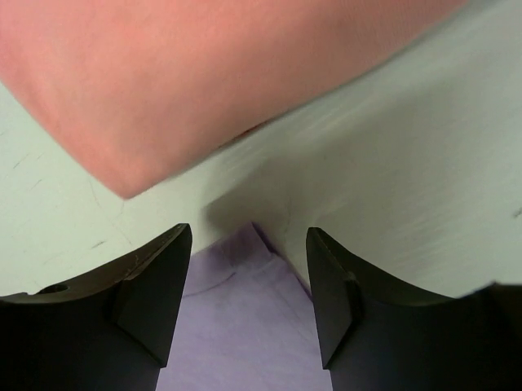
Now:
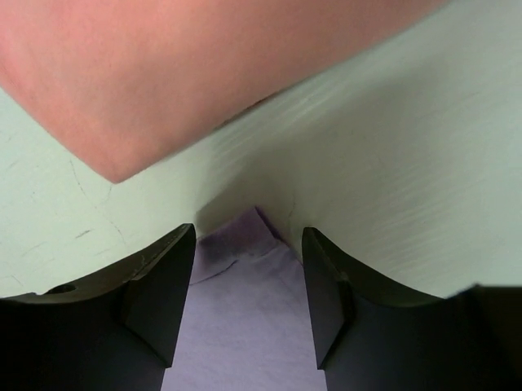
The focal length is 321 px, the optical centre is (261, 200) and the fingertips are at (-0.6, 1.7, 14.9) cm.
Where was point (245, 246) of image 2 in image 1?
[243, 258]
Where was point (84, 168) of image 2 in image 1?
[100, 186]
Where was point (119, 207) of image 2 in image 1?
[130, 221]
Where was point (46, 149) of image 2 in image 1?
[68, 169]
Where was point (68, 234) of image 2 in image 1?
[84, 244]
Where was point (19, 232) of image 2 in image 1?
[42, 242]
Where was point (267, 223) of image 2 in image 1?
[263, 238]
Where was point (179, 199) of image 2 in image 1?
[183, 214]
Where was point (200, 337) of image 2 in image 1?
[202, 346]
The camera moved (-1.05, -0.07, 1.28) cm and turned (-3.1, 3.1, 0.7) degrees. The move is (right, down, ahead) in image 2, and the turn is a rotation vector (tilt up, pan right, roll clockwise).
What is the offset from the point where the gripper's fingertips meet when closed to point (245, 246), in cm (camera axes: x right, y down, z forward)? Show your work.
In image 1: (243, 258)
Lens distortion: small
With the camera's turn undone = (243, 258) rotated by (3.1, -3.1, -0.7) degrees = (226, 241)
Shift in x = 226 - 245 = -19 px
Pixels from centre = 226 - 261 = -35 px
Depth = (focal length · move right - pixels from centre · move ahead) / shift = (321 · (-1.05) - (-35) · 1.28) / (-19) = (-337.05 - (-44.8)) / (-19) = -292.25 / (-19) = 15.4 cm
Right of the camera = (x - centre x) · depth / focal length = (245 - 261) · 15.4 / 321 = -0.8 cm
Down from the camera = (y - centre y) · depth / focal length = (246 - 200) · 15.4 / 321 = 2.2 cm
From the fingertips = (right, down, depth) - fingertips = (-0.8, 2.2, 15.4) - (-0.6, 1.7, 14.9) = (-0.2, 0.5, 0.5) cm
Between the fingers? yes
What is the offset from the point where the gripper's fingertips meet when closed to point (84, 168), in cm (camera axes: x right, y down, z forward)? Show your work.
In image 1: (100, 186)
Lens distortion: small
With the camera's turn undone = (100, 186) rotated by (3.1, -3.1, -0.7) degrees = (77, 170)
Shift in x = 77 - 84 = -7 px, too small to triangulate
Depth by eye ≈ 15.6 cm
Right of the camera = (x - centre x) · depth / focal length = (84 - 261) · 15.6 / 321 = -8.6 cm
Down from the camera = (y - centre y) · depth / focal length = (168 - 200) · 15.6 / 321 = -1.6 cm
From the fingertips = (right, down, depth) - fingertips = (-8.6, -1.6, 15.6) - (-0.6, 1.7, 14.9) = (-8.0, -3.3, 0.7) cm
Between the fingers? no
